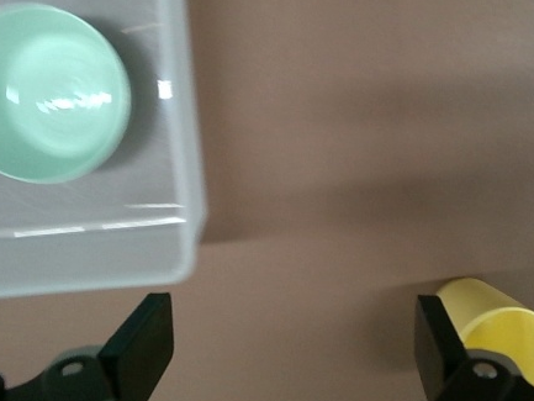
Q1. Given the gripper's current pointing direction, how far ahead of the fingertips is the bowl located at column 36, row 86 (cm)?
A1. 20.4 cm

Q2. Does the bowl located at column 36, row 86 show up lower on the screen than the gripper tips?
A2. No

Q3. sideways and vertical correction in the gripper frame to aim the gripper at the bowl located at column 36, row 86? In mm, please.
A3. Left: 208 mm, then up: 91 mm

